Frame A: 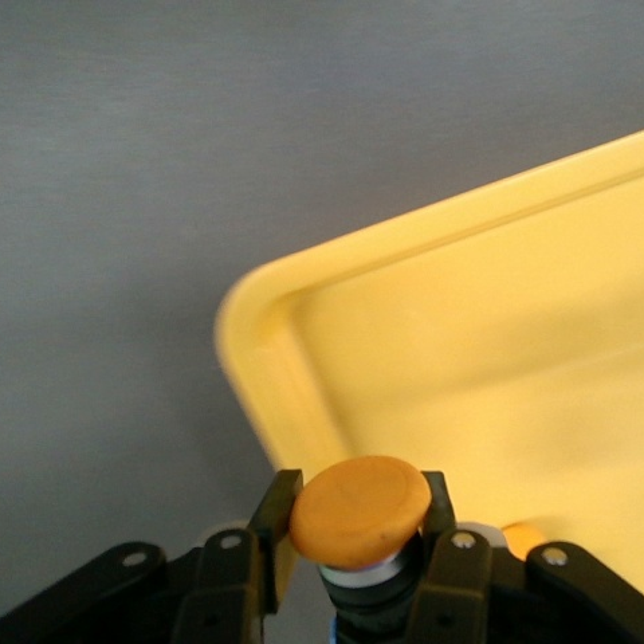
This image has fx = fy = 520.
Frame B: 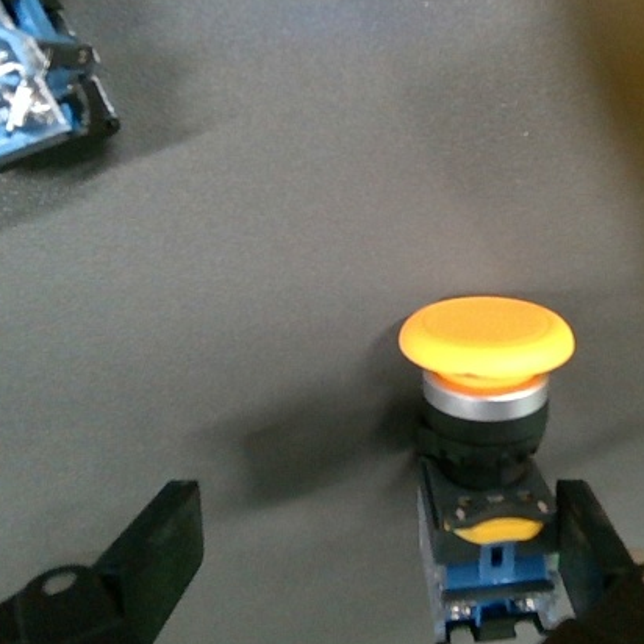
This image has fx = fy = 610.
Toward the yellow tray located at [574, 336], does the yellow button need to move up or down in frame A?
Up.

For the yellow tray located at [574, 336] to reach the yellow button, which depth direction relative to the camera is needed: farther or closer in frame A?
Closer.

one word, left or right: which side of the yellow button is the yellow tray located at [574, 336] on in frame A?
Right.

